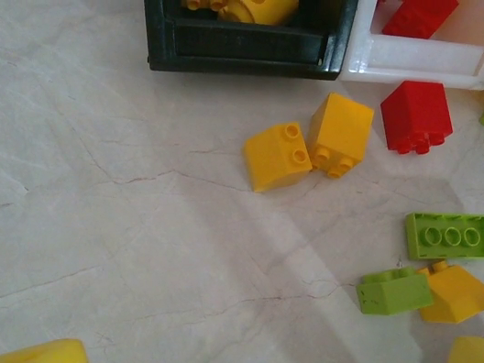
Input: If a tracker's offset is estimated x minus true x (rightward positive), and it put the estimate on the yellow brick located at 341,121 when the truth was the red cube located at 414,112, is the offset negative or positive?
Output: negative
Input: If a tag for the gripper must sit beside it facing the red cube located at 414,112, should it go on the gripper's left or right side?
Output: right
